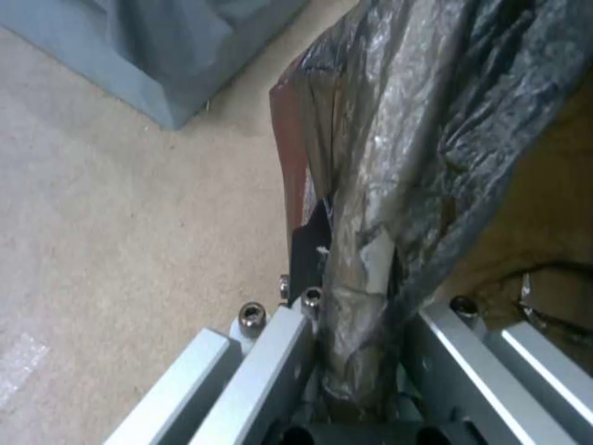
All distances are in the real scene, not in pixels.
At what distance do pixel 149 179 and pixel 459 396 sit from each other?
55.2 cm

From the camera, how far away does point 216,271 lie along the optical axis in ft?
1.481

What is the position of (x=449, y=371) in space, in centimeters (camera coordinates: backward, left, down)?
(-8.1, -4.1, 2.9)

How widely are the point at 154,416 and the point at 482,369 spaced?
7.9 cm

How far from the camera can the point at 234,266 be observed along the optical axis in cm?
45.7

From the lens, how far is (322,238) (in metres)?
0.129

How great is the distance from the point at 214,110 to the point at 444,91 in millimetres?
601

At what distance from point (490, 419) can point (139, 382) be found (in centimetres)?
40.3

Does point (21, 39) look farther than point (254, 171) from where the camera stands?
Yes

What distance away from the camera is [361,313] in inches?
3.28

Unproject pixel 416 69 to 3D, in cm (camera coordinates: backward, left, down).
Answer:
(-8.0, -3.2, -3.1)

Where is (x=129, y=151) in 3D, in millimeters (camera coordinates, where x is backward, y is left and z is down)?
(-562, 310, -101)

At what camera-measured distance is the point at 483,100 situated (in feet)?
0.258

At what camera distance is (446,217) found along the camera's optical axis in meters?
0.082

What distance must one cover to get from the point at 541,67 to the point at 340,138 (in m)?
0.056

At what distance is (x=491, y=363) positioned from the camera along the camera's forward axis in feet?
0.253

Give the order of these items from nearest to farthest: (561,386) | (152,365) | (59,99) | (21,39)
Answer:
(561,386)
(152,365)
(59,99)
(21,39)

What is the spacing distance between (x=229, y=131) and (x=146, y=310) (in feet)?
0.964

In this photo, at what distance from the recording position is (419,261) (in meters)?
0.082

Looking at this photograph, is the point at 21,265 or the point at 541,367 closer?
the point at 541,367

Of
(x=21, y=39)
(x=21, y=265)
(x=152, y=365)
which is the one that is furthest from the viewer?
(x=21, y=39)

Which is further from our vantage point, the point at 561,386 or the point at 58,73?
the point at 58,73

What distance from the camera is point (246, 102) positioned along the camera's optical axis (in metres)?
0.634
